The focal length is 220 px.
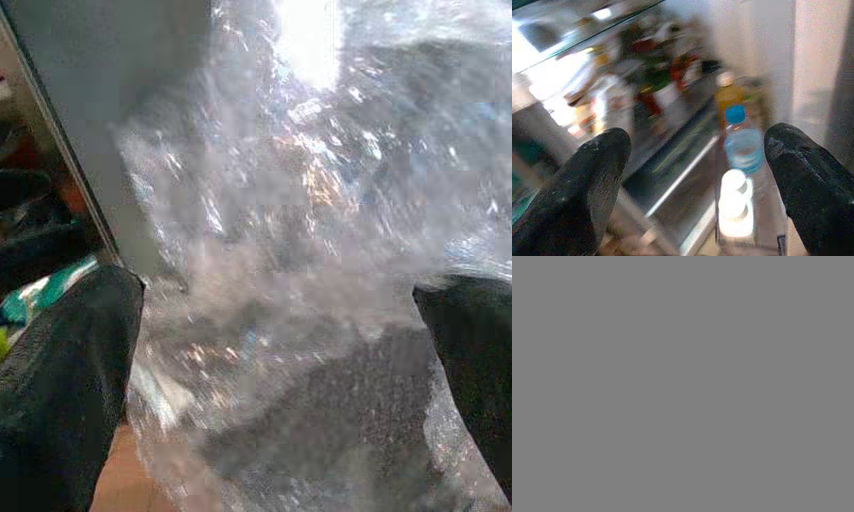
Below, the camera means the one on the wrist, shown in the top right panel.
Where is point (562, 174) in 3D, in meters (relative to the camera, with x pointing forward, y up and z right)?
(0.062, -0.014, -0.035)

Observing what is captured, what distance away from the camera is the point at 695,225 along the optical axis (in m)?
0.70

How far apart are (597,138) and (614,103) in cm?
44.0

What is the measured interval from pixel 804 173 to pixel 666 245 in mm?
582

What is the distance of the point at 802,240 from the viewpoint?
7.0 cm

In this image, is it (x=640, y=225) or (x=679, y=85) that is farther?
(x=679, y=85)

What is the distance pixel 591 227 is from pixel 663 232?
1.807 ft

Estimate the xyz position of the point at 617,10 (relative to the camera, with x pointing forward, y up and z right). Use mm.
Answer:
(441, 237, -135)

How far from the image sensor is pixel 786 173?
0.08m

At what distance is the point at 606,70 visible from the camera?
1.852ft

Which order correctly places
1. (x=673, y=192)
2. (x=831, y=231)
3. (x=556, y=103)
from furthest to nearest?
(x=673, y=192)
(x=556, y=103)
(x=831, y=231)

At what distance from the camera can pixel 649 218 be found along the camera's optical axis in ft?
1.68

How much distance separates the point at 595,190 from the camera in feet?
0.21

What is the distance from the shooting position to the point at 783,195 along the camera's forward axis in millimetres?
83

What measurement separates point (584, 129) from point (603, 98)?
119 mm

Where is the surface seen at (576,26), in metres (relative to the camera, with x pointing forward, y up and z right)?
(0.469, 0.218, -0.231)

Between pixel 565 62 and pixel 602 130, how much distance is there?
16.4 cm

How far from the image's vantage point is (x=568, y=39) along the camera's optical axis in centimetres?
47.3

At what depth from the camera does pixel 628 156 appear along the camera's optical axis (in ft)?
0.34

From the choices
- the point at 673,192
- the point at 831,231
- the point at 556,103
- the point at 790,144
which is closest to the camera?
the point at 831,231

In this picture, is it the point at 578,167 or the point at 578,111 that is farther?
the point at 578,111

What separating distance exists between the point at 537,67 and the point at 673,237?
53.7 cm
